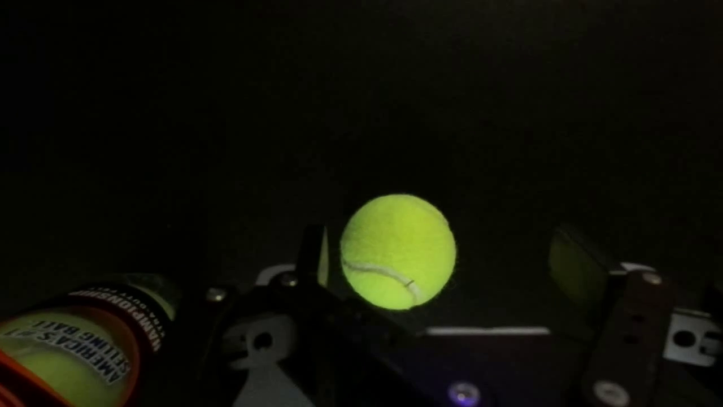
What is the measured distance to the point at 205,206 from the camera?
278 mm

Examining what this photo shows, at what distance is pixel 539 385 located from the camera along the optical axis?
8.6 cm

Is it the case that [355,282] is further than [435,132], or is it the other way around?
[435,132]

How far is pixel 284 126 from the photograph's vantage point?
0.912 ft

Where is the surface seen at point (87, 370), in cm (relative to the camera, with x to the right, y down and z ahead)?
(-13.3, 7.9, 19.9)

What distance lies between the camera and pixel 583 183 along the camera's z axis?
290 mm

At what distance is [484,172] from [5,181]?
1.041 ft

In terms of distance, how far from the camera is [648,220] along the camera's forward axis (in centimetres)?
29.4

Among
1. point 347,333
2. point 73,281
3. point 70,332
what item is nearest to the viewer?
point 347,333

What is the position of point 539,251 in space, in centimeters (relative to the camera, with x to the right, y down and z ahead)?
(12.3, 3.2, 29.1)

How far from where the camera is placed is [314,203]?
28.2cm

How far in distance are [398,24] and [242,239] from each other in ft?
0.587

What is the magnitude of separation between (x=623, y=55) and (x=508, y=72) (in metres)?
0.082

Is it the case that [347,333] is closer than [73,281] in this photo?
Yes

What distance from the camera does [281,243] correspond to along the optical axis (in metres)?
0.282

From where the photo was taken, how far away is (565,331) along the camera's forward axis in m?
0.133

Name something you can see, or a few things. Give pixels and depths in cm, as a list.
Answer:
- cylinder [85,338]: 21.0 cm

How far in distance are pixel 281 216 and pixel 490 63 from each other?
17.6 cm
